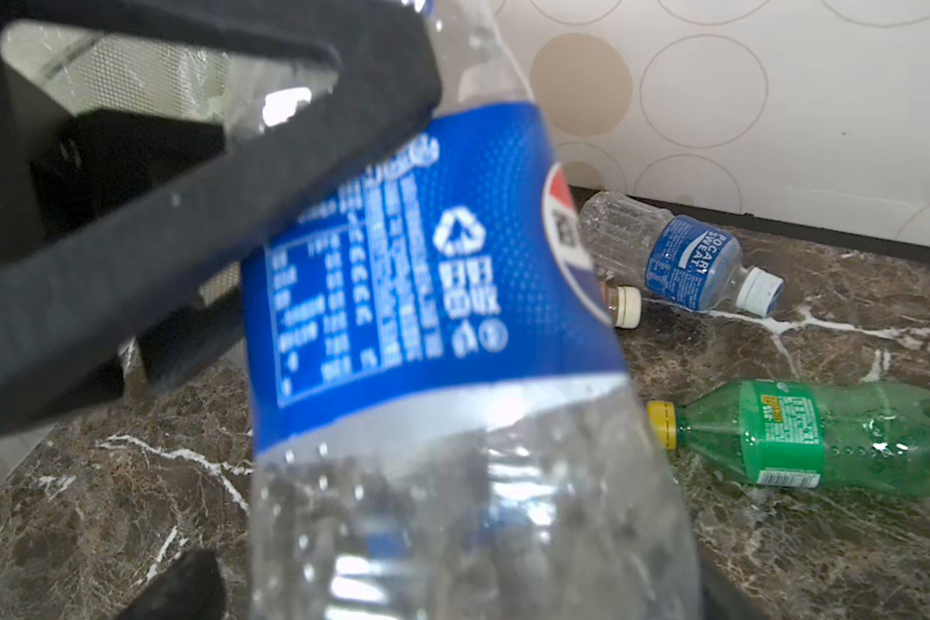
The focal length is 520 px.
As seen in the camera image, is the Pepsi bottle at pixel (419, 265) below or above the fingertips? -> Above
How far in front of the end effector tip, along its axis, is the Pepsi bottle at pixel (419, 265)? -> 6 millimeters
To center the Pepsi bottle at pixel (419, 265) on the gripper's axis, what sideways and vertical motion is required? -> 1 millimeter left, 55 millimeters up
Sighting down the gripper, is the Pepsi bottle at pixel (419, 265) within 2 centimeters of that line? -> No
